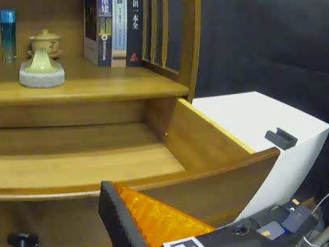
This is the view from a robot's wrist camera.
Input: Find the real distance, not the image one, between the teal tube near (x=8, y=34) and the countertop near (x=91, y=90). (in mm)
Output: 332 mm
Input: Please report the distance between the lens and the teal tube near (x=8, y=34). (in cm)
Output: 50.2 cm
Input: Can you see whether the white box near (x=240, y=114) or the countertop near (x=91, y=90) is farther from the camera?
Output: the white box
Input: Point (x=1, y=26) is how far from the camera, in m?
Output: 0.487 m
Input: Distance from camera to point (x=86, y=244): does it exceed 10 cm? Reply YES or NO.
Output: YES
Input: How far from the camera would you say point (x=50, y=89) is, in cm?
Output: 36.9 cm
